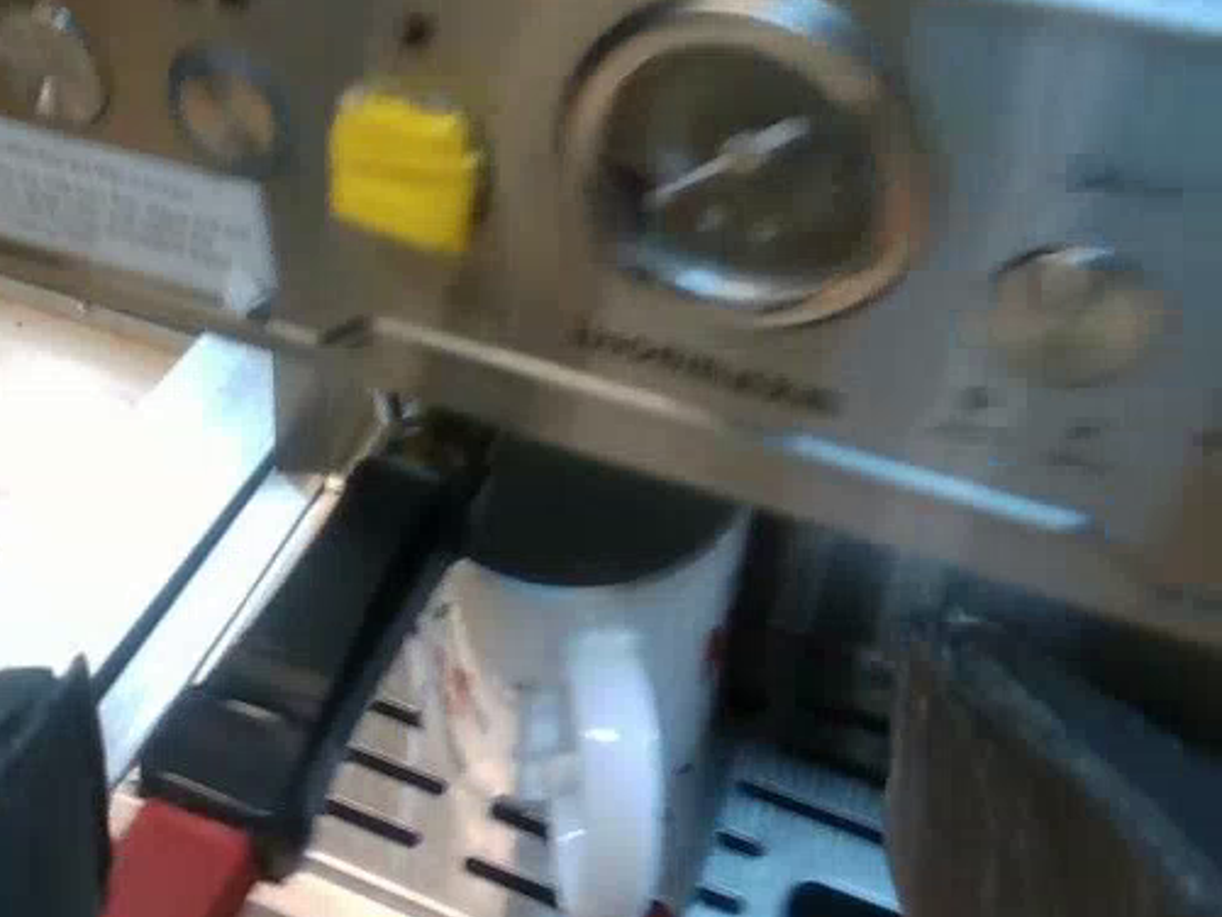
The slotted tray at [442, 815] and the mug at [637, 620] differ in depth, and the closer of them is the mug.
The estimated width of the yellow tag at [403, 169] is 0.023m.
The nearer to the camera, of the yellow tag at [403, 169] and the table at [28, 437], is the yellow tag.
